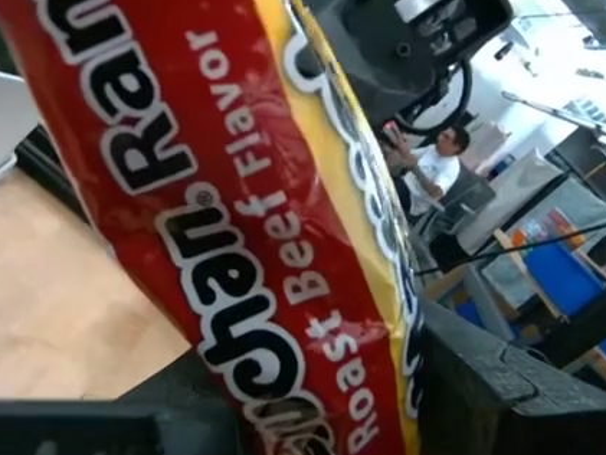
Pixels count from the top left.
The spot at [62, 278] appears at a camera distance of 453 millimeters.
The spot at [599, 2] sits 3527 millimeters from the camera.
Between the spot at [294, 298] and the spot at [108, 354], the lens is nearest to the spot at [294, 298].
